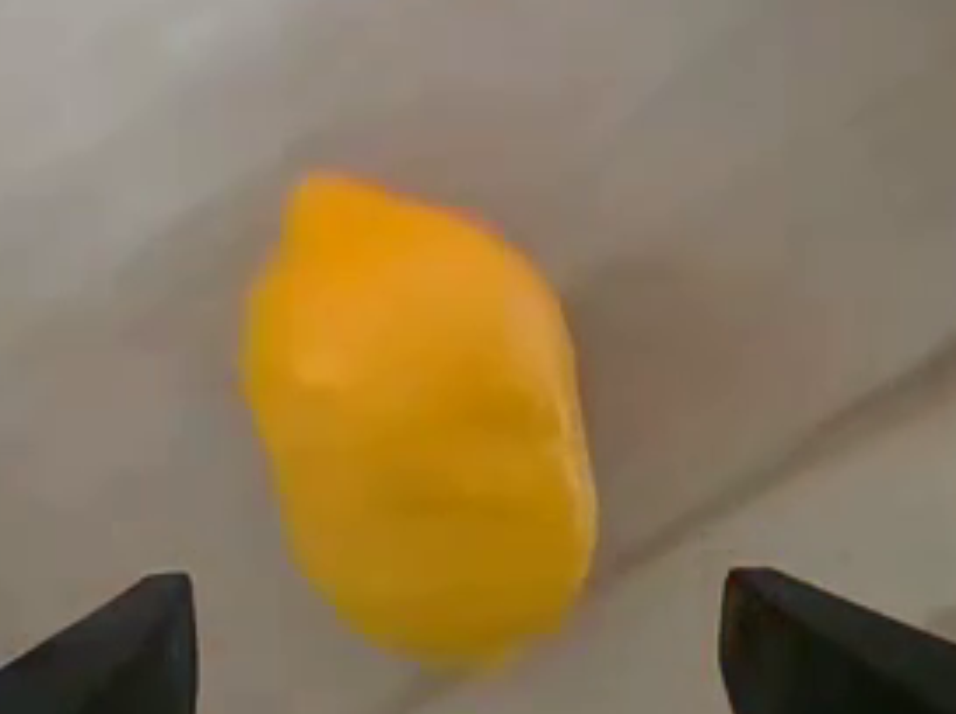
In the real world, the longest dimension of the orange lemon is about 7 centimetres.
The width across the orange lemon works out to 4 centimetres.
